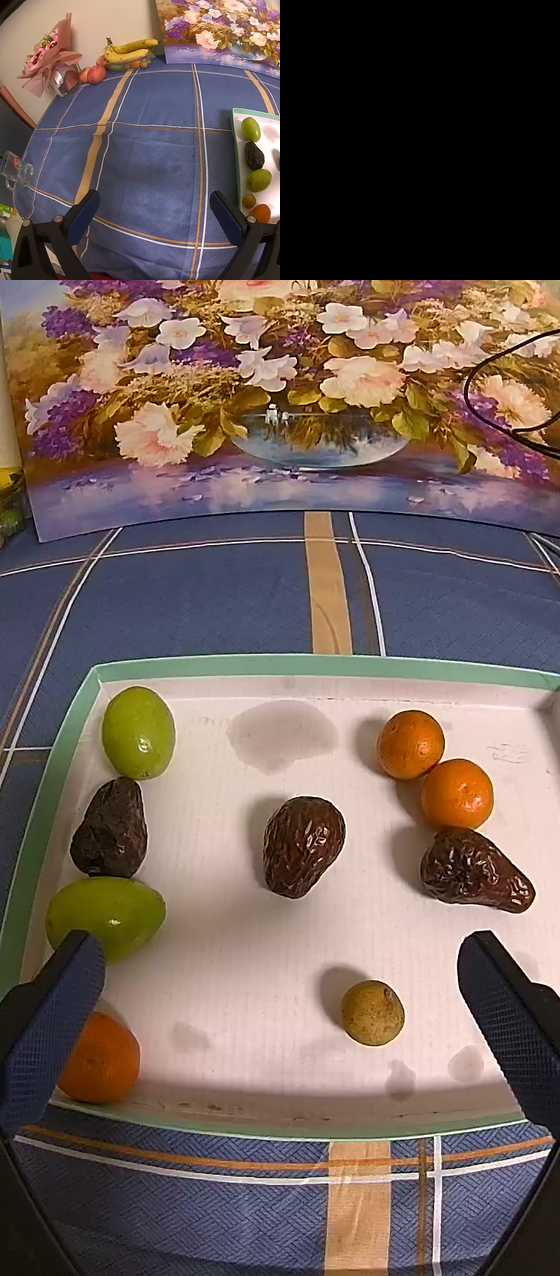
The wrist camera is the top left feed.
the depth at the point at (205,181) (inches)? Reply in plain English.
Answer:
The point at (205,181) lies at roughly 7.4 inches from the camera.
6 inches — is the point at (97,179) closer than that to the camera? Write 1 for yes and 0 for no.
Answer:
0
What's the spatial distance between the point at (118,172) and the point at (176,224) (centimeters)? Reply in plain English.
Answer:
The estimated distance from the point at (176,224) to the point at (118,172) is 13.7 centimeters.
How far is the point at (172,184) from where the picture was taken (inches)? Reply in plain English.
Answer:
Measured from the camera, the point at (172,184) is 7.9 inches away.
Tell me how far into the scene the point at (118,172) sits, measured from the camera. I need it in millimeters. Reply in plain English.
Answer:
In camera coordinates, the point at (118,172) has a depth of 239 millimeters.
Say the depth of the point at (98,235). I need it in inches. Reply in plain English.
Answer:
The point at (98,235) appears at a camera distance of 7.1 inches.
